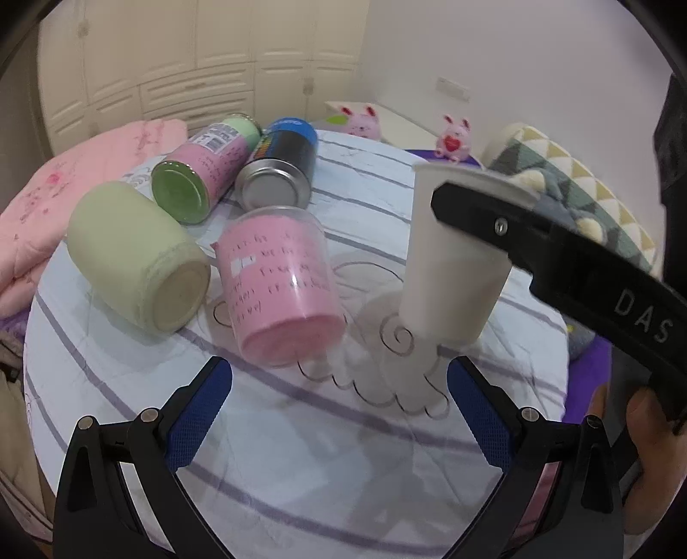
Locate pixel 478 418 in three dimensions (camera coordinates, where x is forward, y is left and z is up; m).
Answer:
(0.076, -0.050, -0.048)

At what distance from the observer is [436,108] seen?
1106 mm

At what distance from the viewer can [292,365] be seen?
14.4 centimetres

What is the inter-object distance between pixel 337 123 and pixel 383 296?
1350mm

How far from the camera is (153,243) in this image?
4.48 inches

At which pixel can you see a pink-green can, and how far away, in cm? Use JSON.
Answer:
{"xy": [202, 176], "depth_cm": 17.4}

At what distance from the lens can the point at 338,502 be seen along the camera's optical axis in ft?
0.32

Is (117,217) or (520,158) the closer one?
(117,217)

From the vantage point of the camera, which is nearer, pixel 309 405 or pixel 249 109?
pixel 309 405

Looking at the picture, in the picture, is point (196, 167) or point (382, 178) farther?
point (382, 178)

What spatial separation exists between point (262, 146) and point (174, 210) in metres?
0.10

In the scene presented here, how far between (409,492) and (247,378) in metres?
0.11

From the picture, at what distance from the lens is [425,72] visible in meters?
1.05

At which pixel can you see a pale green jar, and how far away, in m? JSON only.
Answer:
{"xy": [133, 254], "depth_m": 0.108}

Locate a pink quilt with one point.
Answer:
[65, 189]

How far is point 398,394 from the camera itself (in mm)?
141

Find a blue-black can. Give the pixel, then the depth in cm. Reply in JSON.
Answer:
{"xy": [279, 168], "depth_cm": 18.1}

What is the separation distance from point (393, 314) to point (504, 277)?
8.1 cm

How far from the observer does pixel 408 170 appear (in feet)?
1.04

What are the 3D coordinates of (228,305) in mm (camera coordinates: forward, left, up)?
(125, 55, -12)

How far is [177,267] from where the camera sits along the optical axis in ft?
0.39
